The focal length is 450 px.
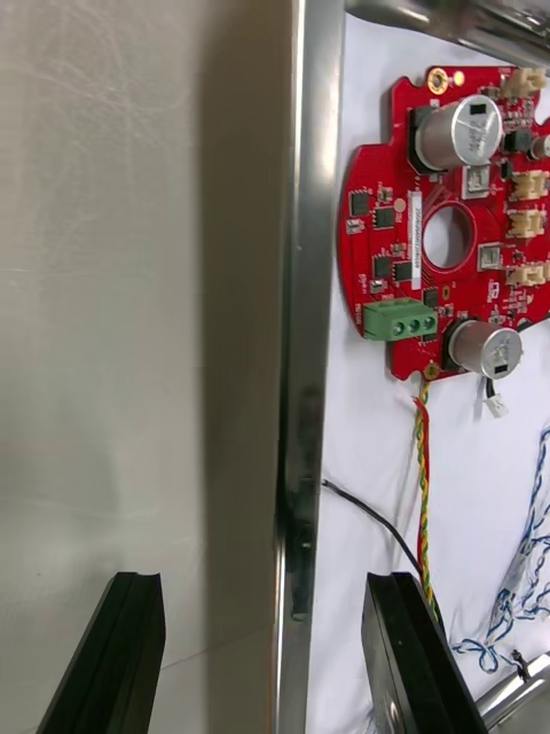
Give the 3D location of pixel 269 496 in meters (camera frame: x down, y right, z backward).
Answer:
(0.041, 0.001, -0.142)

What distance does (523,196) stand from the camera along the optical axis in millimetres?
140

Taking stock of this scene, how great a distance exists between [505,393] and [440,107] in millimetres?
114

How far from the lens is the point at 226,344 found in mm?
122

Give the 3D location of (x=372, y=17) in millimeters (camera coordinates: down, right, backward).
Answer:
(-90, 28, -116)

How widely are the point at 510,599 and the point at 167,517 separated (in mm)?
199

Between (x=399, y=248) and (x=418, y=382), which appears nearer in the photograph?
(x=399, y=248)

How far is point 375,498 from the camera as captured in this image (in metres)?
0.162

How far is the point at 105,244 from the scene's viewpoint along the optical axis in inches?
3.97

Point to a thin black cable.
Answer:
(379, 518)

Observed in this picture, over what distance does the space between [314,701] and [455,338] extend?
0.489 ft

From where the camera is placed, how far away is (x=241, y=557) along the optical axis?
0.468ft

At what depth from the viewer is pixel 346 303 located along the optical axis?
135 mm

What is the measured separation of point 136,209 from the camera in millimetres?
102

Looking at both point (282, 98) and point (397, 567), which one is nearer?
point (282, 98)

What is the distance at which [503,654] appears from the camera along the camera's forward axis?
24.5 cm

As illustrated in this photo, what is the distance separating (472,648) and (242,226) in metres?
0.238
